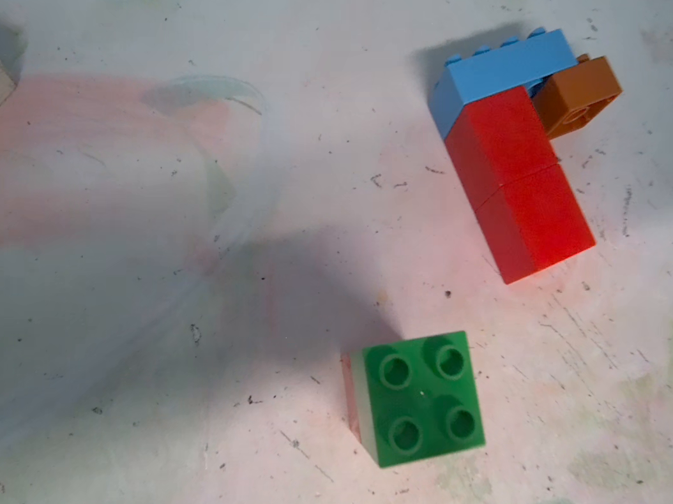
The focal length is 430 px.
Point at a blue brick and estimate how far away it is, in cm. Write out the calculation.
Pixel: (521, 62)
Endpoints: (429, 107), (564, 38)
Size in pixels = √((564 - 429)² + (107 - 38)²) = 152 px
True size ≈ 7.0 cm
Depth = focal length · true size / size in pixels = 430 · 7.0 / 152 = 19.8 cm
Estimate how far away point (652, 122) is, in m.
0.24
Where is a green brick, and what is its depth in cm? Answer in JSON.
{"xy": [411, 389], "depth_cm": 12.3}
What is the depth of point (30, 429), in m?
0.17
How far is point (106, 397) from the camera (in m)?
0.18
